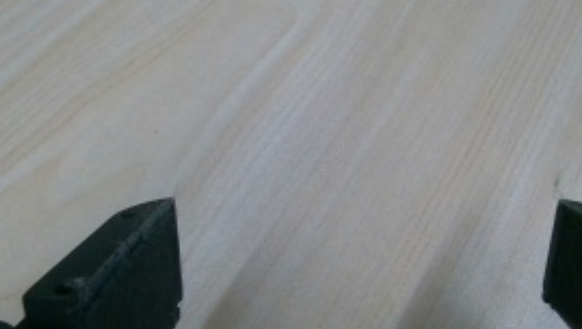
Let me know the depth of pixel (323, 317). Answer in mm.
That's 115 mm.
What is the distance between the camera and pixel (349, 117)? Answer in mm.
About 144 mm from the camera.
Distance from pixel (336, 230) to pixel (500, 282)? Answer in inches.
About 1.8 in, straight-line.
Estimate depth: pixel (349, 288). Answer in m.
Approximately 0.119 m.
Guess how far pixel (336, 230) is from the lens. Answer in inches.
5.0 in.
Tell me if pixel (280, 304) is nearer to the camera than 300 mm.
Yes.
